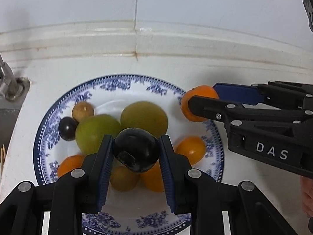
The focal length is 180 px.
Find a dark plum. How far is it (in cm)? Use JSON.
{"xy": [136, 150], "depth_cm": 10.6}
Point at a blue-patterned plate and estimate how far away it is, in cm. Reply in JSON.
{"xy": [108, 231], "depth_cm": 12.3}
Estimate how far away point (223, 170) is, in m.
0.183
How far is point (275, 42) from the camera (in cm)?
34.5
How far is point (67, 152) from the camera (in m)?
0.184
